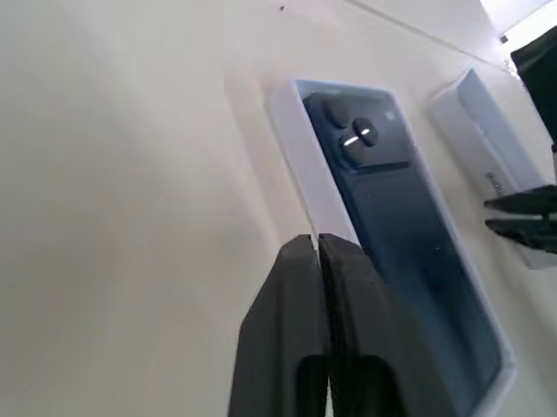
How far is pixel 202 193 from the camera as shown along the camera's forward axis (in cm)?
13.6

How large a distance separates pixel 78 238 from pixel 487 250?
28.4cm

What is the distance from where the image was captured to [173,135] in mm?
139

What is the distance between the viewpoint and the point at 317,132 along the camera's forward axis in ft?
0.536

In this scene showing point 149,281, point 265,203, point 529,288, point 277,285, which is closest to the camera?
point 277,285

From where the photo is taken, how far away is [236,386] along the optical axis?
0.197 ft

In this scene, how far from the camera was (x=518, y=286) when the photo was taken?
0.951 feet

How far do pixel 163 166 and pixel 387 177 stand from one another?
10.9cm

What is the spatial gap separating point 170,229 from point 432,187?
15.3 centimetres

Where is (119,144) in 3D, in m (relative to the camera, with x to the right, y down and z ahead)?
(-0.055, -0.022, 0.124)

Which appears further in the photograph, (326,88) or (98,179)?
(326,88)

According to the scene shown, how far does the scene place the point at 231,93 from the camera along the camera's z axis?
16.6 cm

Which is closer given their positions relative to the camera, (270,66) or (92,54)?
(92,54)

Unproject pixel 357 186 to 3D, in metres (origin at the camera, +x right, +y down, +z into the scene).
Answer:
(0.037, -0.010, 0.166)

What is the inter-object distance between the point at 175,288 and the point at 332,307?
0.207ft

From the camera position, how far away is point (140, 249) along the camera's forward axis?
0.372 ft

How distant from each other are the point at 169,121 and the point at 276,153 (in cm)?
5.1

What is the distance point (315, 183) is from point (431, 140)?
0.179 meters

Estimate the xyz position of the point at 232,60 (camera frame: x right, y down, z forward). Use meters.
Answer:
(-0.022, -0.072, 0.175)

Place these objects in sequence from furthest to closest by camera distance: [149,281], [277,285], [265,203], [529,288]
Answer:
[529,288] → [265,203] → [149,281] → [277,285]

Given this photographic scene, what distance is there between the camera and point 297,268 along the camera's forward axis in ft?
0.250

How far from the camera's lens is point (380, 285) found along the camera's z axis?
7.2 centimetres

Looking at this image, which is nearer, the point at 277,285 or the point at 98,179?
the point at 277,285
